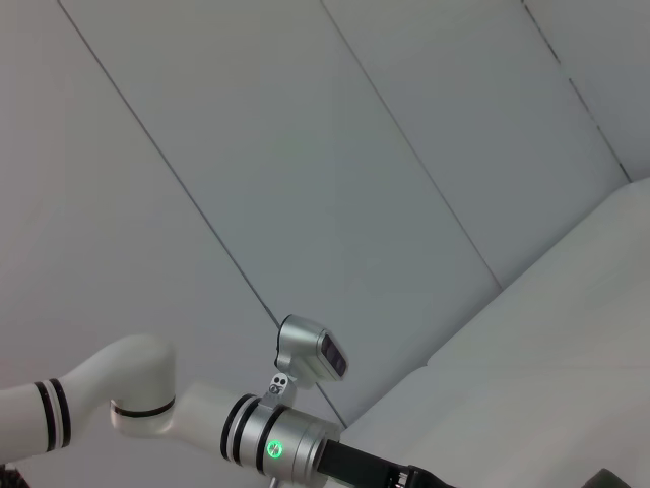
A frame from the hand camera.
Query: What's the camera depth reading for the panelled wall @ (335, 183) in centimetres? Return JSON.
Result: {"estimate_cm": 103.9}
Query: When you look at this photo, can you tell me which of the two, point (589, 187) or point (199, 189), is positioned farther away from the camera that took it? Return JSON.
Result: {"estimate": "point (589, 187)"}
Query: What's nearer the camera in this picture, point (452, 23) or point (100, 149)? Return JSON.
Result: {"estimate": "point (100, 149)"}
